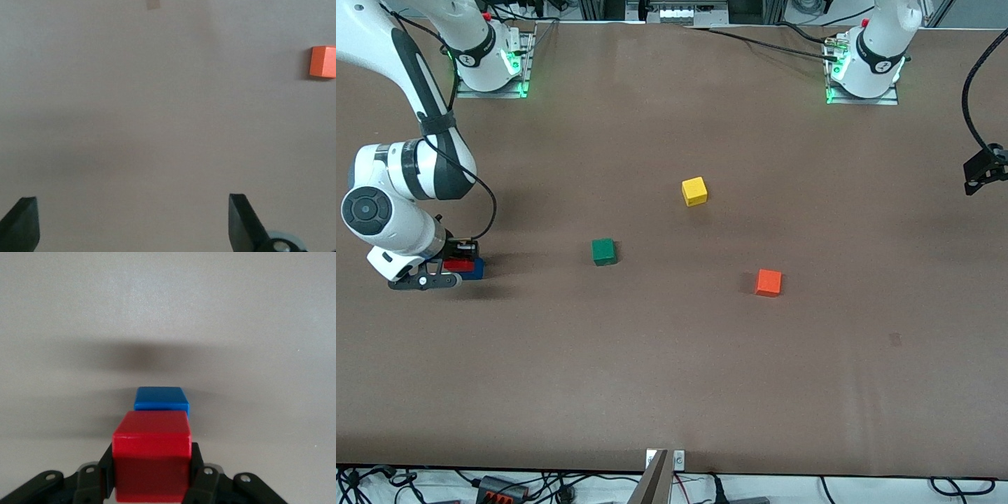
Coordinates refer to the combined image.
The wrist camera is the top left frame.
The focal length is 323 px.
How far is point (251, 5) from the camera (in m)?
0.549
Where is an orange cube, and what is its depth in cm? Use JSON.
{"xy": [332, 61], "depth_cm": 50.4}
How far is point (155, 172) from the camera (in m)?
0.575
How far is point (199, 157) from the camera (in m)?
0.569
